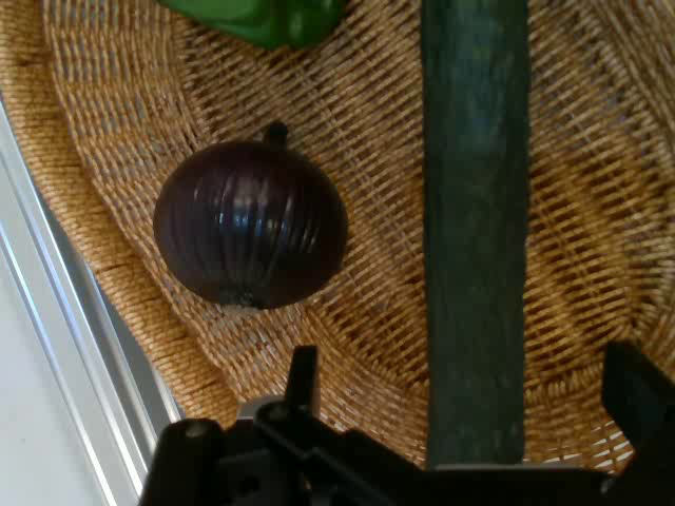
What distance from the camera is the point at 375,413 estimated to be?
0.32m

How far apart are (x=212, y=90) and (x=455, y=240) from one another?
0.518 ft

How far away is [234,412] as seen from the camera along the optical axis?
0.952 feet

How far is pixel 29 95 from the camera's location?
0.917 feet

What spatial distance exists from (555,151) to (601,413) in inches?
4.47

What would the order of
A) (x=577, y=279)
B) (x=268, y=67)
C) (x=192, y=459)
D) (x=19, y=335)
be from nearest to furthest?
(x=192, y=459) → (x=577, y=279) → (x=268, y=67) → (x=19, y=335)

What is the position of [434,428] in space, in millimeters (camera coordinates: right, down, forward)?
(36, 67, 242)

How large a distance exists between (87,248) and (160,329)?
0.156 ft

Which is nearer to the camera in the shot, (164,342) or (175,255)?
(175,255)

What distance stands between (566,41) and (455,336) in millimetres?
123

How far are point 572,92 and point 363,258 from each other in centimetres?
11.6

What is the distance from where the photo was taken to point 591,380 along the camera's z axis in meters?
0.28

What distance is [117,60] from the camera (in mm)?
307

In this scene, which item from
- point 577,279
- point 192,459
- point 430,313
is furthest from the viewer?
point 577,279

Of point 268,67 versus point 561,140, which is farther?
point 268,67

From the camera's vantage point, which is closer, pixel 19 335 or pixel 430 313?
pixel 430 313

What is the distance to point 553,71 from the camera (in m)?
0.25

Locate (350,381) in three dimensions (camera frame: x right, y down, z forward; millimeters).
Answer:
(6, 65, 319)

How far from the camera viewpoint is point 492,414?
0.748 feet

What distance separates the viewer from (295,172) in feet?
0.83

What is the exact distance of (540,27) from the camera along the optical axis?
0.25 meters

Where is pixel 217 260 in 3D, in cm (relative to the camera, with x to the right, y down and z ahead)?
(-4.7, 0.3, 24.7)
